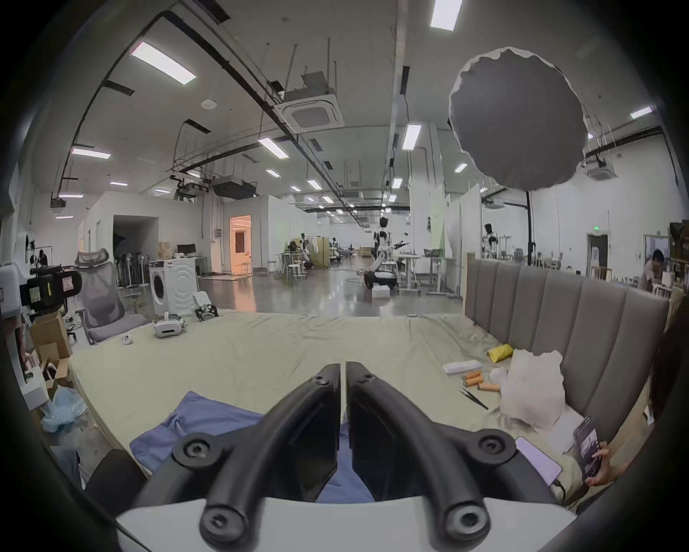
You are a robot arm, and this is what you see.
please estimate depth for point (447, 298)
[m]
3.41 metres
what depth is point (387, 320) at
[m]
1.16 metres
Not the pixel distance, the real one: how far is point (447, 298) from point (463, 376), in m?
3.22 metres
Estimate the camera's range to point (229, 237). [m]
7.01 metres
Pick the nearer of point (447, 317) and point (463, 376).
point (463, 376)
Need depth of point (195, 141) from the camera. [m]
4.97 metres
